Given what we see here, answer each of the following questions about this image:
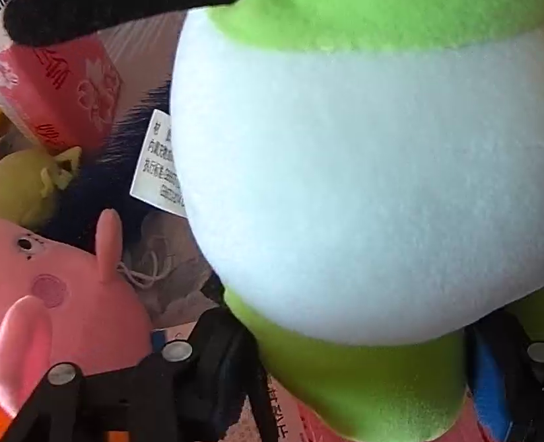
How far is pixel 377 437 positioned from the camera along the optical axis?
0.094m

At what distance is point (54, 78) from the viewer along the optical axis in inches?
8.56

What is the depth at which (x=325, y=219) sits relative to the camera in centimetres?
6.9

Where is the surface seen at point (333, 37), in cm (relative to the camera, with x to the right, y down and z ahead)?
(0.9, -2.9, 5.9)

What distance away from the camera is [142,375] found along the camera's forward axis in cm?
8.2

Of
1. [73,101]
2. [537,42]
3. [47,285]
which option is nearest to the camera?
[537,42]

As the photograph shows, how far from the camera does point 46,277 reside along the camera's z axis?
0.162m

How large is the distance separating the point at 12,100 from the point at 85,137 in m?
0.064

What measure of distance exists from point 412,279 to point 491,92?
1.42 inches

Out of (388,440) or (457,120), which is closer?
(457,120)

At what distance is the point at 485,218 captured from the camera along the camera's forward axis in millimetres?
64

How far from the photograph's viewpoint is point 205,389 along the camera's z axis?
3.27 inches

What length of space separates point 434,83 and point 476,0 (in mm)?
15

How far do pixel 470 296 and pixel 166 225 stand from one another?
18.8 cm

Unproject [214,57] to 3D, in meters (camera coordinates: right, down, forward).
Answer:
(-0.011, -0.028, 0.067)

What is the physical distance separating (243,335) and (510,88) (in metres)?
0.080

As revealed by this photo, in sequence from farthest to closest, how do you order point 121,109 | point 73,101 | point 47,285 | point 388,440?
point 121,109
point 73,101
point 47,285
point 388,440

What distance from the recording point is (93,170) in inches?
8.78

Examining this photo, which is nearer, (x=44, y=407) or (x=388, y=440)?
(x=44, y=407)

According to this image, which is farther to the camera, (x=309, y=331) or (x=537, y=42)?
(x=309, y=331)

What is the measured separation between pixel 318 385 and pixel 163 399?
3.8 centimetres

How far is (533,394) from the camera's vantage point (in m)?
0.066

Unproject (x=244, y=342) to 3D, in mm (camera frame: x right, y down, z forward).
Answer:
(-8, 30, 98)
